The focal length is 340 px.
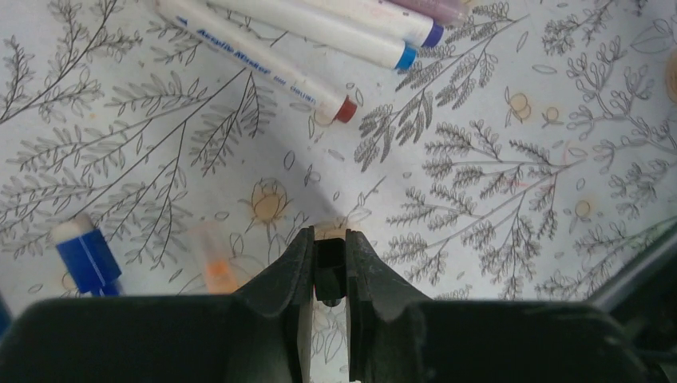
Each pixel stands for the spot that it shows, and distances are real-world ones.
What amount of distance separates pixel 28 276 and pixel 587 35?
28.8 centimetres

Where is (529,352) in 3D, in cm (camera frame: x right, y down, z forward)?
(1.7, 1.4, 3.0)

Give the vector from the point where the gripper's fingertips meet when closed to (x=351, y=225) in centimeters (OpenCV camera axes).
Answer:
(0.8, -0.4, 1.7)

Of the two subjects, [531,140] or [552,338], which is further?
[531,140]

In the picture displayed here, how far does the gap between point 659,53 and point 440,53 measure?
125 millimetres

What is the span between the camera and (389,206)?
0.550 feet

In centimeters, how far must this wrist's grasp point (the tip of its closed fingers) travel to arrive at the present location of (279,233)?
2.8

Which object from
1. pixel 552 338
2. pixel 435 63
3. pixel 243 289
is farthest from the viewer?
pixel 435 63

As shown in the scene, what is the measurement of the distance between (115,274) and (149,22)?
0.108 meters

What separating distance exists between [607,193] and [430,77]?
12.0cm

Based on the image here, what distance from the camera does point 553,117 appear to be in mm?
177

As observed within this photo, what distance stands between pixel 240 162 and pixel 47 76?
0.274 feet

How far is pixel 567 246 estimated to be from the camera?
186 millimetres

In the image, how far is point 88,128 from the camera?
5.63 inches

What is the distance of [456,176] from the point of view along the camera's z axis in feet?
0.563

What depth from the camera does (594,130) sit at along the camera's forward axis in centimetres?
18.1

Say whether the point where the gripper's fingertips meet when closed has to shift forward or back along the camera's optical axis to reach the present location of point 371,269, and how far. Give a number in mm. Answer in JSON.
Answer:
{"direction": "back", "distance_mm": 53}

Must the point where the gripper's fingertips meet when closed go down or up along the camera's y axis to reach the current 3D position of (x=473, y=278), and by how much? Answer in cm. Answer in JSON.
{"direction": "down", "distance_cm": 2.5}

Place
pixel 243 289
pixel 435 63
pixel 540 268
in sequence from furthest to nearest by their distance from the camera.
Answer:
1. pixel 540 268
2. pixel 435 63
3. pixel 243 289

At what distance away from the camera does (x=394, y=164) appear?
16.6 cm

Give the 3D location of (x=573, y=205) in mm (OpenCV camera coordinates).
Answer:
(127, 6, 184)

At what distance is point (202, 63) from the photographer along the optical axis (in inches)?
5.80

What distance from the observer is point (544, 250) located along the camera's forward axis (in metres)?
0.184

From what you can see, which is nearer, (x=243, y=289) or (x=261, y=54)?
(x=243, y=289)

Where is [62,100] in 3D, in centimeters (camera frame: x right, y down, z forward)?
(-11.5, -3.9, 14.1)

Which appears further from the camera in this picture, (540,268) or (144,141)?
(540,268)

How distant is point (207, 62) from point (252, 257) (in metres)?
0.089
